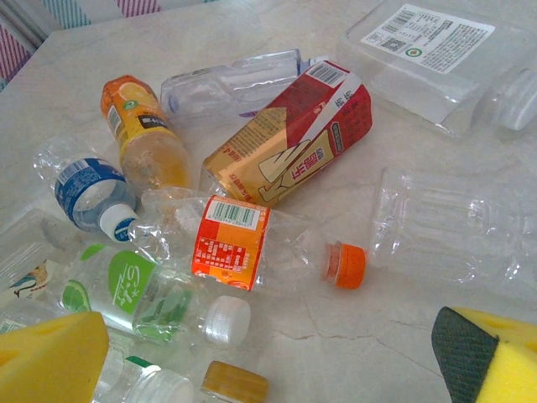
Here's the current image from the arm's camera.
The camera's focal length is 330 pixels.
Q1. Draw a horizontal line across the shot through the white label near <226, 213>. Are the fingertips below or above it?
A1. In the shot, the fingertips are below the white label near <226, 213>.

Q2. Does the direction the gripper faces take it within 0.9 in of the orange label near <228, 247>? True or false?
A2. False.

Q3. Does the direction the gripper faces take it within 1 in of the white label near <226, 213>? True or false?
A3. False.

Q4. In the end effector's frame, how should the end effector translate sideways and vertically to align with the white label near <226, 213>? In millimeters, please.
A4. To center the white label near <226, 213> on the tool axis, the gripper moves 26 mm left and 28 mm down.

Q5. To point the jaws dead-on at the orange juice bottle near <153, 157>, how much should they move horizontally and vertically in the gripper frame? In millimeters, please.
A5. Move the gripper 104 mm left and 23 mm down.

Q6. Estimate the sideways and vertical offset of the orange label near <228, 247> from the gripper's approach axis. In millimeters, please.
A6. To center the orange label near <228, 247> on the tool axis, the gripper moves 24 mm left and 44 mm down.

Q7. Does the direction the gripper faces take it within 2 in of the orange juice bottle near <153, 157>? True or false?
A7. False.

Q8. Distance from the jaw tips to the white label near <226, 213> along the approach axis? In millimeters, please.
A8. 120 mm along the approach axis.

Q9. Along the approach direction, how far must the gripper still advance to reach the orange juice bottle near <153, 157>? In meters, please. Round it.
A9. Estimated 0.22 m.

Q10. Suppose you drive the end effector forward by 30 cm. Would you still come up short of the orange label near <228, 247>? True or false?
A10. False.

